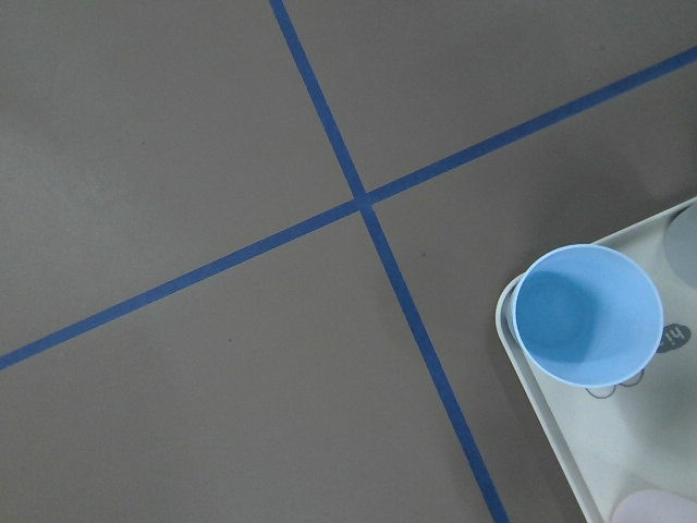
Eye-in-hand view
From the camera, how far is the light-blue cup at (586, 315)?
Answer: 33.7 cm.
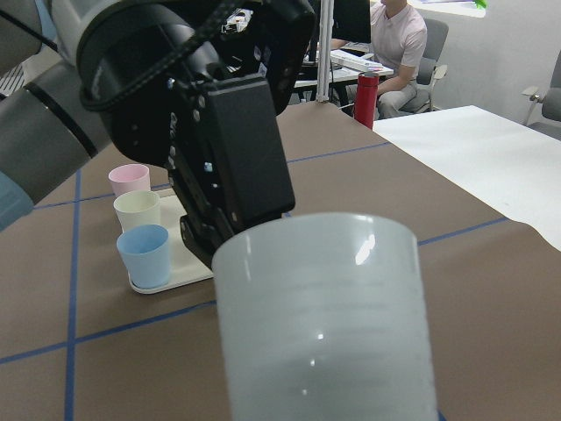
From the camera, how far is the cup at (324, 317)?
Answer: 14.1 cm.
